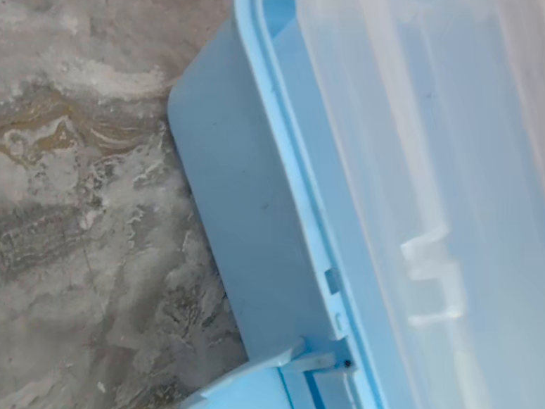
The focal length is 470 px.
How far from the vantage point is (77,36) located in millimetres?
188

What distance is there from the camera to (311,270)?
139 millimetres

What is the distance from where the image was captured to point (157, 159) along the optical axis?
19.5 cm

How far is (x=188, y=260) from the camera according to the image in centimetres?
19.2

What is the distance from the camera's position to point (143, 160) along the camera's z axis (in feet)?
0.63

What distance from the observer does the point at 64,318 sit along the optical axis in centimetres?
15.9

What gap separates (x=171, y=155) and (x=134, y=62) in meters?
0.04

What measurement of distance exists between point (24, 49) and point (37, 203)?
5.1 centimetres

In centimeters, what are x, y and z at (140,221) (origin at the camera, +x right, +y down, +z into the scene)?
(-5.1, 0.7, 18.4)

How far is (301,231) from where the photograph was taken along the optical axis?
139 mm

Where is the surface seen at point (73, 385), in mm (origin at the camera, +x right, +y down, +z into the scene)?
(-67, 57, 154)

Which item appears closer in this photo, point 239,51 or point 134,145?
point 239,51

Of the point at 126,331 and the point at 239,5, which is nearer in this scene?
the point at 239,5

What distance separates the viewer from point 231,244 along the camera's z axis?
0.590 ft

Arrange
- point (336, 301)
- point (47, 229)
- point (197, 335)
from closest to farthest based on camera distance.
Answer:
1. point (336, 301)
2. point (47, 229)
3. point (197, 335)

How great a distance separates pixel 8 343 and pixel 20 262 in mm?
24

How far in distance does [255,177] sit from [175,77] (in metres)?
0.08
